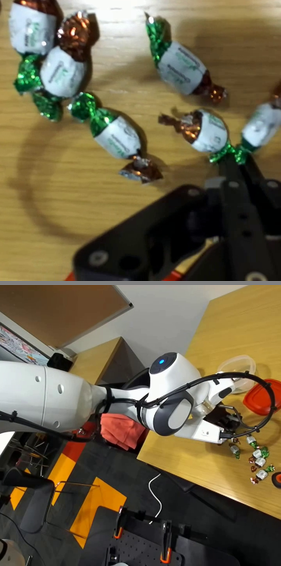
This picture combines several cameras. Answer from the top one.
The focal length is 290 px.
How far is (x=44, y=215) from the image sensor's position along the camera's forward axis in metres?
0.20

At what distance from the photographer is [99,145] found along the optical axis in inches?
6.92

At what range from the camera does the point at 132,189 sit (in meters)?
0.18

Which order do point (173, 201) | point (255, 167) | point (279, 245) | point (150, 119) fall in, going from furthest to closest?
1. point (150, 119)
2. point (255, 167)
3. point (173, 201)
4. point (279, 245)

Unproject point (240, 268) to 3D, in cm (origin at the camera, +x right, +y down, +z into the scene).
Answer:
(2.5, 3.2, 7.0)

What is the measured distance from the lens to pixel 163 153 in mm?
171

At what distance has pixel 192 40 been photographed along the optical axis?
0.14m

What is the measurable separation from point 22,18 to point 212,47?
9.2cm

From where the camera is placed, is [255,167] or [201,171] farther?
[201,171]

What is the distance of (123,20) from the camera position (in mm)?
148

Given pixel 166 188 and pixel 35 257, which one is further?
pixel 35 257

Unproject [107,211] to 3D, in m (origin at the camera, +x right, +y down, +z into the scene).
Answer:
(-0.021, 0.046, 0.192)

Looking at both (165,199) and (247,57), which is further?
(247,57)

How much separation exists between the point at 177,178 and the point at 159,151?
2.1 centimetres

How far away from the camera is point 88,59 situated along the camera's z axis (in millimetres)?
158

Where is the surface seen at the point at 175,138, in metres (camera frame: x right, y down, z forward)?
(0.021, -0.001, 0.166)

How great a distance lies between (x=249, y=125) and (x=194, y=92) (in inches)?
1.36

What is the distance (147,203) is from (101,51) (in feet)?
0.31

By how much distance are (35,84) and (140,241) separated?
10.2 cm

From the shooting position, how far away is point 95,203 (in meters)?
0.19

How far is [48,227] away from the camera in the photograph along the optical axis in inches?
8.03

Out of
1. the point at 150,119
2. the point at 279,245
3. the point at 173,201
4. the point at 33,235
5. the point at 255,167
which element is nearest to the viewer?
the point at 279,245
